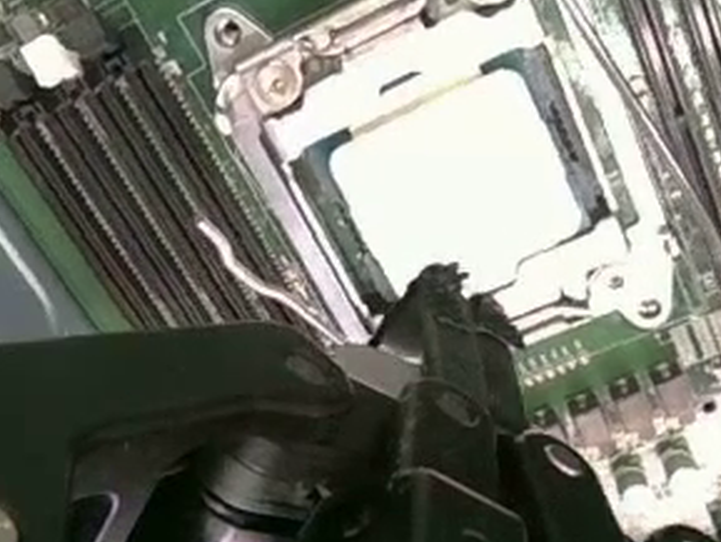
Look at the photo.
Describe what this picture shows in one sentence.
A black robotic gripper reaches over a green circuit board with a bright square processor area in a metal frame, flanked by rows of long dark slots.
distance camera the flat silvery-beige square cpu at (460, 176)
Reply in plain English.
Roughly 0.206m.
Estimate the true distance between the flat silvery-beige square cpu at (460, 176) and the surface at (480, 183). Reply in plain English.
0.004m
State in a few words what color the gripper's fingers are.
Black
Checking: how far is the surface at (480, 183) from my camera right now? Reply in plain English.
The camera is 0.206m from the surface at (480, 183).
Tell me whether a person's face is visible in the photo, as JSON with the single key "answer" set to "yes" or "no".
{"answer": "no"}
